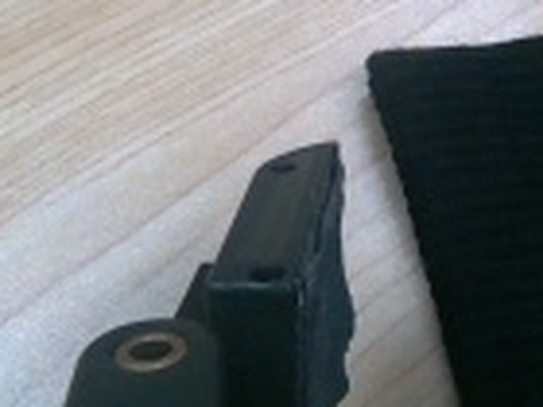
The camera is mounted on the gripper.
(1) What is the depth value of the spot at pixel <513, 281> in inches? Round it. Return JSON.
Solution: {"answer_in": 5}
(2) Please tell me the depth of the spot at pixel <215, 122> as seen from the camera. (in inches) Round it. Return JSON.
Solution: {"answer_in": 6}
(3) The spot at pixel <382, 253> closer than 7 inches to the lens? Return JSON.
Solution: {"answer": true}
